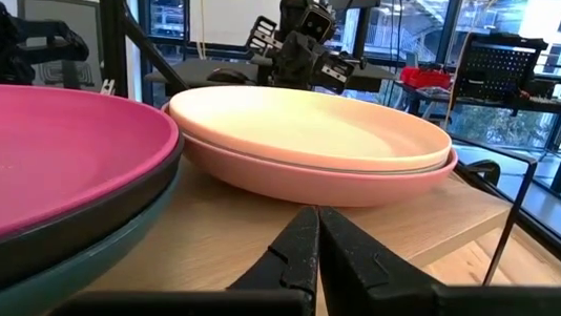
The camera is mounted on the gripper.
What is the distance between the camera and the surface at x=25, y=188 in centimeters? 15.4
farther from camera: the surface at x=401, y=250 or the surface at x=409, y=92? surface at x=409, y=92
how far away is the surface at x=401, y=250 from the surface at x=29, y=98
Use centimeters. 21.7
How much distance separates the camera from the surface at x=549, y=24 in centimeters? 327.4
Estimate the distance between the camera and the surface at x=193, y=235. Use centimeters. 16.1
